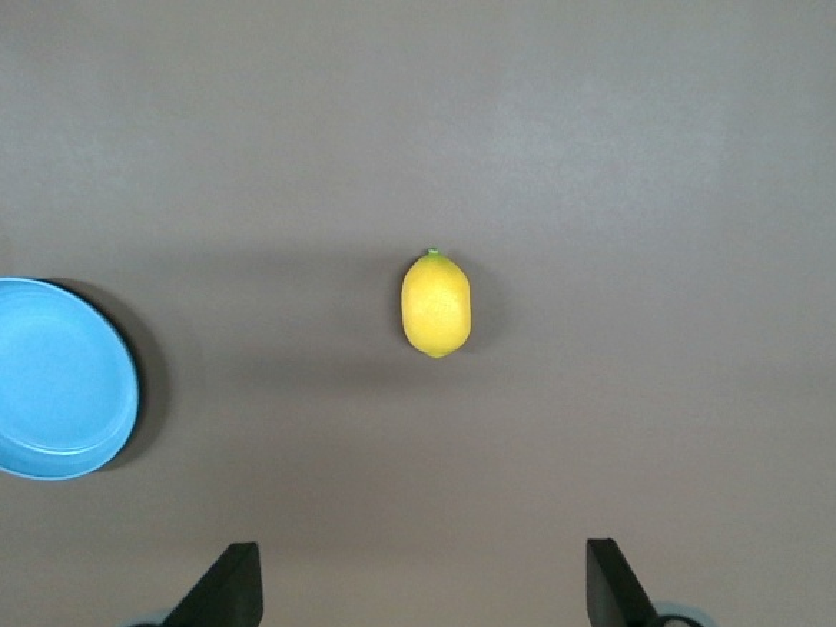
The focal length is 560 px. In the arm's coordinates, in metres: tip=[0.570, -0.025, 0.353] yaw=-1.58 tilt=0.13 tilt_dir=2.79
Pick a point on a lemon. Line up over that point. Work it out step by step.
Lemon: at (434, 289)
Spot straight below the gripper: (460, 330)
Offset right in the image ≈ -0.021 m
Offset up in the image ≈ 0.035 m
Image right, in the arm's axes = (cos(yaw), sin(yaw)) = (cos(-1.58), sin(-1.58)) = (-0.009, -1.000)
Image up, in the arm's axes = (-sin(yaw), cos(yaw)) = (1.000, -0.009)
Move = offset right * image right + offset up * image up = -0.021 * (-0.009, -1.000) + 0.035 * (1.000, -0.009) = (0.035, 0.021) m
Target = tip + move = (0.570, -0.025) + (0.035, 0.021) = (0.605, -0.004) m
Length of the move = sqrt(0.035^2 + 0.021^2) = 0.041 m
Lined up before moving (within 0.02 m)? 0.041 >= 0.02, so no
